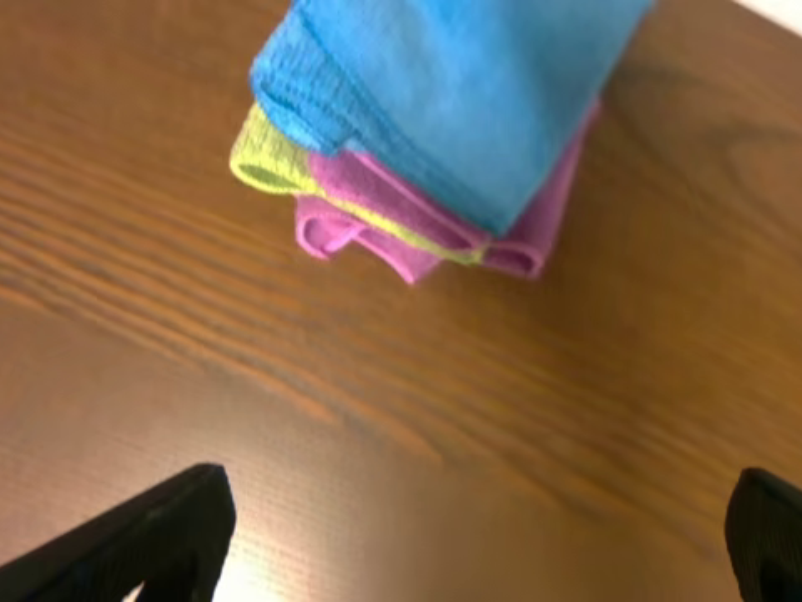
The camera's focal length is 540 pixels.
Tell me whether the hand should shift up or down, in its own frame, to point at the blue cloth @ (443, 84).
You'd move up.

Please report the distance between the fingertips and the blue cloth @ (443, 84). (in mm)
Estimated at 176 mm.

